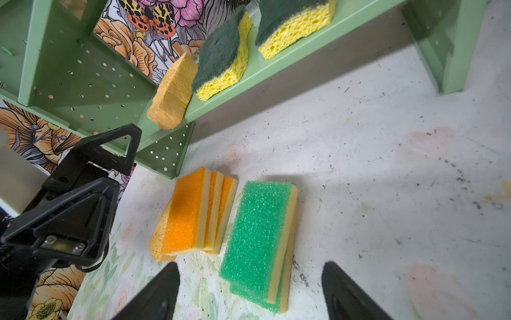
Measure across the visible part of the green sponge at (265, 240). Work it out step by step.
Real span ≈ 6.9 cm
Edges: (231, 233), (287, 245)
Apparent span = √((287 − 231)² + (245 − 233)²) = 57 px
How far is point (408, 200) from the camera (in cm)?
16.9
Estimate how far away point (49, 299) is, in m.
0.536
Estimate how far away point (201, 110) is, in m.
0.236
